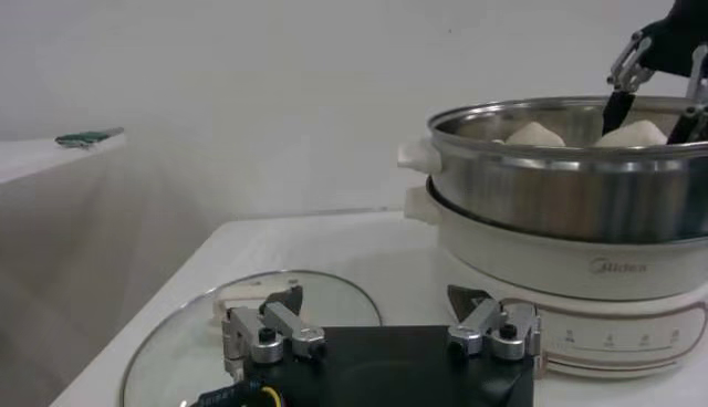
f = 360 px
real distance pixel (406, 296) to the cover at (177, 355) (meters) ... 0.28
straight-line distance pixel (526, 244) to pixel (595, 29) (meters) ... 0.52
which farther pixel (258, 68) or the cover at (177, 355) ... pixel (258, 68)
depth at pixel (672, 211) (meters) ... 0.25
camera range to pixel (526, 244) (meters) ... 0.30
shallower of pixel (102, 225) and pixel (406, 296) ... pixel (406, 296)
camera-to-pixel (595, 29) distance (meters) ... 0.60
distance from camera to pixel (607, 231) (meters) ... 0.26
